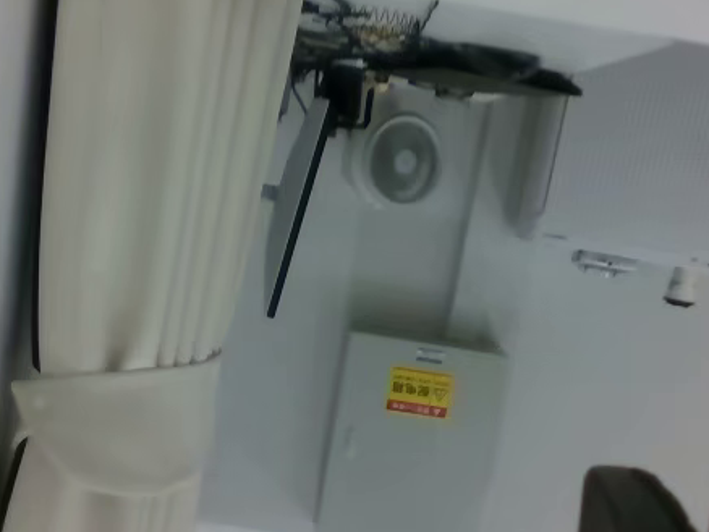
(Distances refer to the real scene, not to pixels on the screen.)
Query: Please give distance of the point at (518, 390) from the point at (662, 84). No need to be exact.
Result: Approximately 1.0 meters.
Query: How far is the point at (10, 409) from me, looking through this camera? No need to be exact.
Result: Approximately 0.8 meters.
Query: Is it the case that the point at (518, 390) lies farther from the camera than the point at (267, 81)? Yes or no?
Result: Yes.
Query: Work out how far the point at (583, 363) is from the camera's viewpoint. No need to be exact.
Result: Approximately 3.1 meters.
Query: Say the depth of the point at (662, 84). No need to be exact.
Result: Approximately 2.9 meters.
Query: How far does the camera sit from the point at (246, 492)? No need to be exact.
Result: Approximately 3.1 meters.
